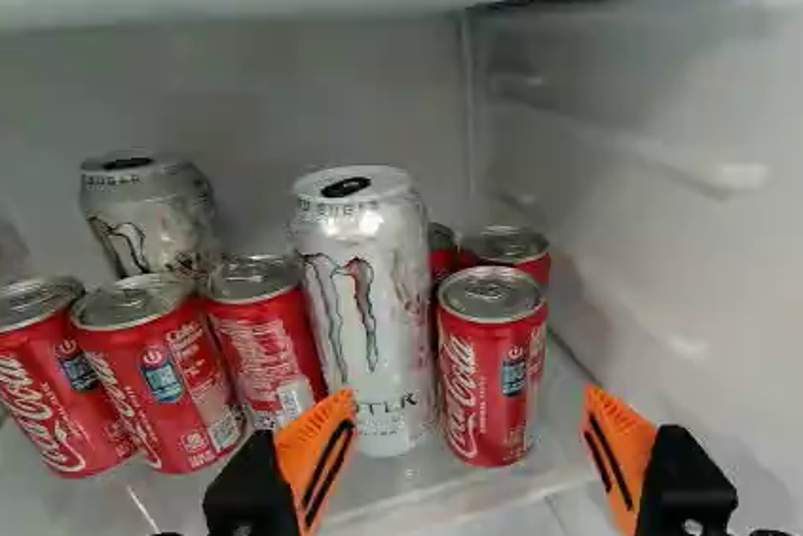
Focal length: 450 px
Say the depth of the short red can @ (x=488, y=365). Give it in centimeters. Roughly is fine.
22 cm
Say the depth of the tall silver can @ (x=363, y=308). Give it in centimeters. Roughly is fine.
21 cm
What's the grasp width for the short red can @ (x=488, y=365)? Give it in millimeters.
53 mm
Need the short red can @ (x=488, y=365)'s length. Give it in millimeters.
113 mm
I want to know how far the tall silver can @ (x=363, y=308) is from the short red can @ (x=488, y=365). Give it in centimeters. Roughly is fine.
7 cm
